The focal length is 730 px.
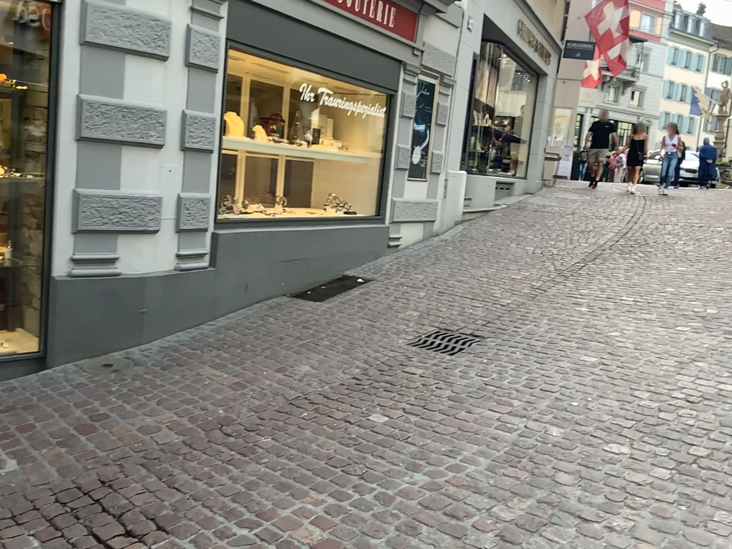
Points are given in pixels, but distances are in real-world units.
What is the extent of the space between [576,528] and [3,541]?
6.68ft

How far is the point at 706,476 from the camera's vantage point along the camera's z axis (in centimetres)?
304

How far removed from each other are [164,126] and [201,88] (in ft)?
1.48

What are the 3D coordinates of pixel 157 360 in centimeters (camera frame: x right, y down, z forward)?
(-127, 52, 449)

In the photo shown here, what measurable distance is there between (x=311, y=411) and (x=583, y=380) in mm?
1637

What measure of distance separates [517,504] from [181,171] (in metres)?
3.17

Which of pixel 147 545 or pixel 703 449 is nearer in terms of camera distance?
pixel 147 545

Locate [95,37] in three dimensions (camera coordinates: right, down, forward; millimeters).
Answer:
(-1571, -1377, 4221)

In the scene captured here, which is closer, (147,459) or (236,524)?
(236,524)

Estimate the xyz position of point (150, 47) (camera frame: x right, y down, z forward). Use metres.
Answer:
(-1.33, -1.40, 4.48)

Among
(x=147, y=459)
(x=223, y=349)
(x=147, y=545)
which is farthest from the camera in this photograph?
(x=223, y=349)

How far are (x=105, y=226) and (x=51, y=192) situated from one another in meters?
0.37

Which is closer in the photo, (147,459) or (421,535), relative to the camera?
(421,535)

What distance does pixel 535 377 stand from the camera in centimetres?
434

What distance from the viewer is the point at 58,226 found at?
4.29 meters

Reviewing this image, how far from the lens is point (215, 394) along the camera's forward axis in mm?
3988

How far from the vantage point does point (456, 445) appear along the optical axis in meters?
3.34

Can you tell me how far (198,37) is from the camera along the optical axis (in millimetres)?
4844

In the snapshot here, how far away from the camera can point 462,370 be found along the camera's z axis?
443 cm

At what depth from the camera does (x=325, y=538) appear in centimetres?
257

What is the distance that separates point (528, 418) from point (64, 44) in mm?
3284

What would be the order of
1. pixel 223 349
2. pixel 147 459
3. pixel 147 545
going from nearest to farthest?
1. pixel 147 545
2. pixel 147 459
3. pixel 223 349

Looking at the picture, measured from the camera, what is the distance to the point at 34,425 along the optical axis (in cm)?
359
